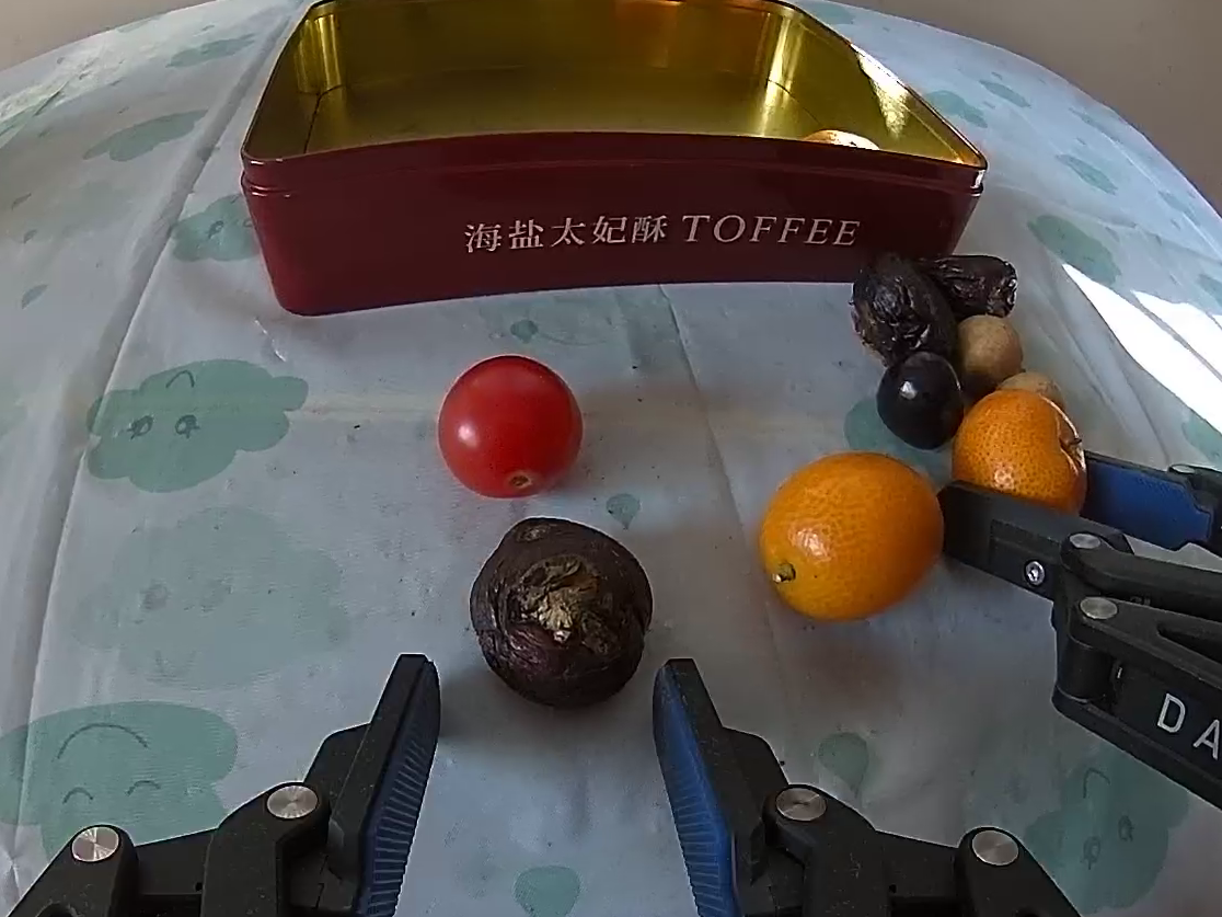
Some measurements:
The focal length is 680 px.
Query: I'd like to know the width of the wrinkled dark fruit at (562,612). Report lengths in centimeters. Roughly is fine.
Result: 3
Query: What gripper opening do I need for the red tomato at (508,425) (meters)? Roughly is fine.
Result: 0.03
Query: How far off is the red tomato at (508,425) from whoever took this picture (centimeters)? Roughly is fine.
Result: 13
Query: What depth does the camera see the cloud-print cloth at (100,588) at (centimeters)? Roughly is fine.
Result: 14
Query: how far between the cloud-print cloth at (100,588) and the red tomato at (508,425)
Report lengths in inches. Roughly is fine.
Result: 4
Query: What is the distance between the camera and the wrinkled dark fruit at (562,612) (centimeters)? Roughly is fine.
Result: 12
